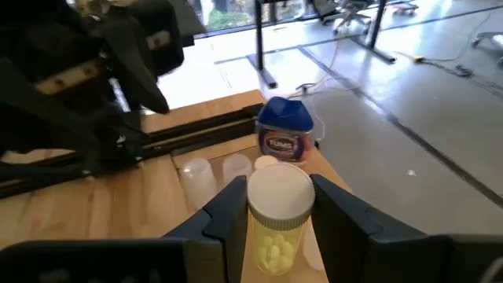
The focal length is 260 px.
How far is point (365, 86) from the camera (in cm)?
239.3
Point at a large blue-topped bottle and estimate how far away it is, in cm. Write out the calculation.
Position in the image: (285, 124)
Opposite edges: (256, 124), (310, 135)
Apparent size = √((310 − 256)² + (135 − 124)²) = 55 px
Physical size ≈ 6.9 cm
Distance from the camera = focal length × physical size ÷ apparent size = 260 × 6.9 ÷ 55 = 32.6 cm
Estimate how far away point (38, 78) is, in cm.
15.5
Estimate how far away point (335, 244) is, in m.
0.077
